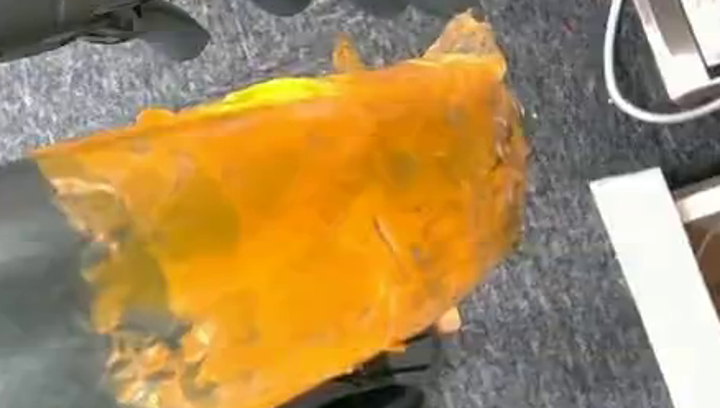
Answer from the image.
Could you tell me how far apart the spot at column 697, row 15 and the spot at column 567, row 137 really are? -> 14.3cm.
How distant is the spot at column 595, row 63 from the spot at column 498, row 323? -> 24.0cm.
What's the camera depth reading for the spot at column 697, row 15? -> 60.6cm.
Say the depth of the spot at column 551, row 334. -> 62.8cm.
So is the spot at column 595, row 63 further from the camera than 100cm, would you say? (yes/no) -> No.
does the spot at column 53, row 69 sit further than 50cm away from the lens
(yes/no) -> Yes.
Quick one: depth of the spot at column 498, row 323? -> 63.4cm.
